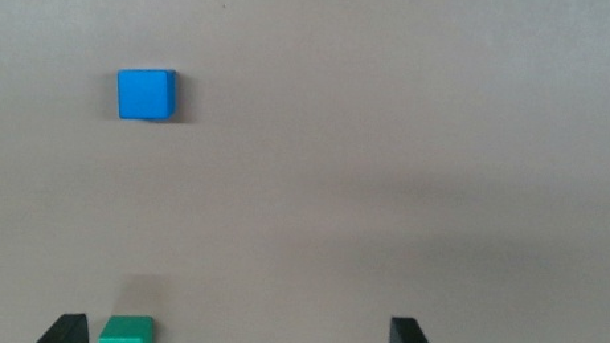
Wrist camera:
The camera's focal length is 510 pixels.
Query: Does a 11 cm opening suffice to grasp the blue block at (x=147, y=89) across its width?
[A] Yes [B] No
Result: [A]
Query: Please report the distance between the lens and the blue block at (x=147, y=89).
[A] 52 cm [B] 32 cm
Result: [A]
